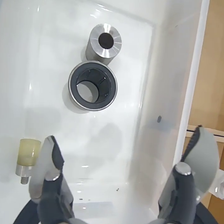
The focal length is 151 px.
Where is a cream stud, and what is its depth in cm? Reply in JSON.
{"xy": [28, 157], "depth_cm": 19.5}
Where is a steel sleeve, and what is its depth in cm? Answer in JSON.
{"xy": [103, 42], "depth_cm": 17.1}
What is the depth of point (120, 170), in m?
0.257
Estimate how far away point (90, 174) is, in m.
0.242
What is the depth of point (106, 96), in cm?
16.6
